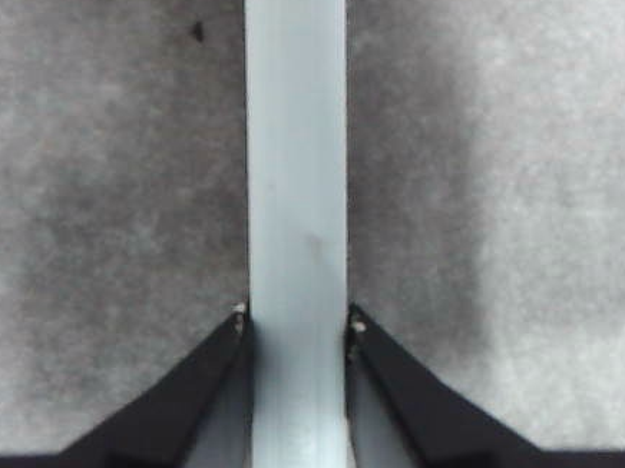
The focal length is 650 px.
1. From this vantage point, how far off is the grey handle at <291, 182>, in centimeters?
11.4 cm
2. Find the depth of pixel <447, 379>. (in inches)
5.6 in
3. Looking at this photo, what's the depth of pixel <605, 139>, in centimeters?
14.6 cm
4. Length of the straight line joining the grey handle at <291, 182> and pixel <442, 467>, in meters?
0.055 m
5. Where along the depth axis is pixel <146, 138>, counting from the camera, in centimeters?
13.1 cm
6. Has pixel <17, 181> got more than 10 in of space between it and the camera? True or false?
false
